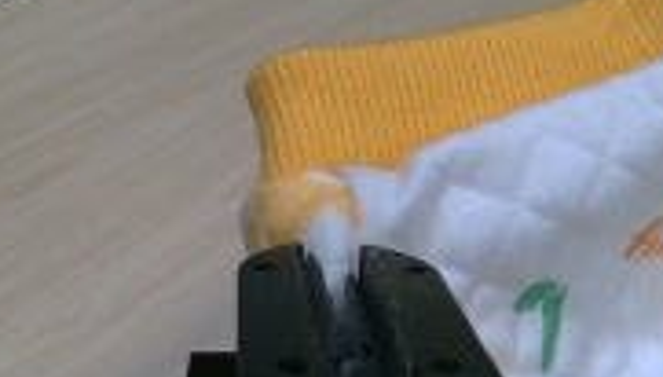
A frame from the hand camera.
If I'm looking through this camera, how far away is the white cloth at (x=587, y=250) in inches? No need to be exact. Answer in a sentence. Along the camera's viewing axis, the white cloth at (x=587, y=250) is 4 in out.
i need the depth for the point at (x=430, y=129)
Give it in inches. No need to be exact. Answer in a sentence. The camera's distance to the point at (x=430, y=129) comes out to 4 in.
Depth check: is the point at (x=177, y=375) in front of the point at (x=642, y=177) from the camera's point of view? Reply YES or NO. NO
